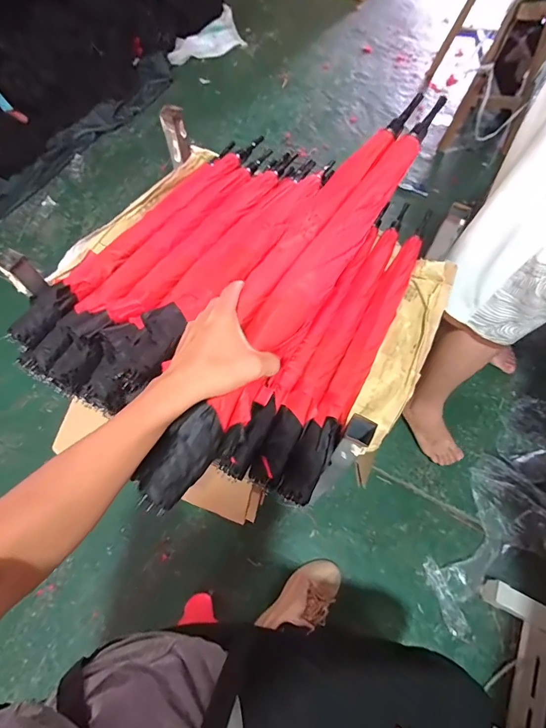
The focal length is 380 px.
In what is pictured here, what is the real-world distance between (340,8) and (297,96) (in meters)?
0.816

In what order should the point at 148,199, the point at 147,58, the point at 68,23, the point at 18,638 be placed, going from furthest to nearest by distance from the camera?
the point at 147,58
the point at 68,23
the point at 18,638
the point at 148,199

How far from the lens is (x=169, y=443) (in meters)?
0.391

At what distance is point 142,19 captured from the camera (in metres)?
1.627

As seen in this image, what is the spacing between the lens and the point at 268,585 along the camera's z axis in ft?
3.180

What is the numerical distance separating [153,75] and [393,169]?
6.131 feet

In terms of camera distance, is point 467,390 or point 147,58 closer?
point 467,390

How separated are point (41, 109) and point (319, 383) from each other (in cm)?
170.3

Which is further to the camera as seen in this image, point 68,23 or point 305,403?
point 68,23

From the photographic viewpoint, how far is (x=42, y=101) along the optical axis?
1494 millimetres

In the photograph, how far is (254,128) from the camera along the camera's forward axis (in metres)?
1.673

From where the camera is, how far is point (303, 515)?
3.372ft

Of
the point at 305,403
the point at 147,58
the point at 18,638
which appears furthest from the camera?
the point at 147,58

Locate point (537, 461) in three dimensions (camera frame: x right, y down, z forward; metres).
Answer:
(0.758, 0.280, 1.094)

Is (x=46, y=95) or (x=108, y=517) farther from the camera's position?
(x=46, y=95)

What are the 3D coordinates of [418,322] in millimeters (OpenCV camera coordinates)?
(269, -77, 707)

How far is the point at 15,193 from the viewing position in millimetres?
1482

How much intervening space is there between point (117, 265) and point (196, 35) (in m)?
1.899

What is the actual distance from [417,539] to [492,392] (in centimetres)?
51.1

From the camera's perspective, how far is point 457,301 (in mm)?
778

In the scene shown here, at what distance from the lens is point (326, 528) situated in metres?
1.043

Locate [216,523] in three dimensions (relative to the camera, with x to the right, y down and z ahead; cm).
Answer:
(-15.2, 42.8, 102.4)

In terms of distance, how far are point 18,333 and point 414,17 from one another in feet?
8.270
